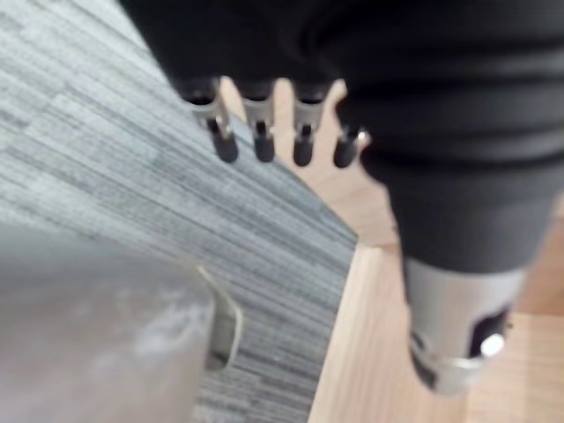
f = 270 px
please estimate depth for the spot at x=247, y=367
roughly 436 millimetres
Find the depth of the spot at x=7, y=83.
roughly 361 millimetres
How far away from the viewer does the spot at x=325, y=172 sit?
roughly 447 millimetres
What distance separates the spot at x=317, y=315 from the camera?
roughly 520 millimetres
